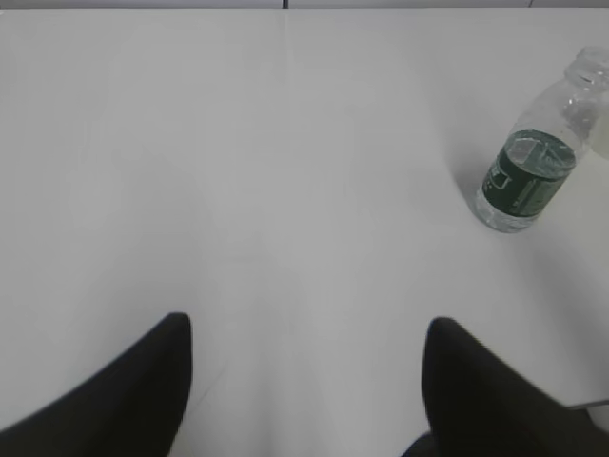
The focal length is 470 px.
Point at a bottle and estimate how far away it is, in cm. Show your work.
Position in the image: (548, 140)
Endpoints: (520, 117), (578, 160)
Span in pixels = sqrt((578 - 520)^2 + (160 - 117)^2) = 72 px
Physical span: about 5.6 cm
Distance from the camera = focal length * physical span / span in pixels = 470 * 5.6 / 72 = 36.6 cm
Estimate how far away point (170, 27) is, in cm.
62.2
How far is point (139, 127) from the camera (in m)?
0.494
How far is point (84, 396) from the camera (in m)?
0.079
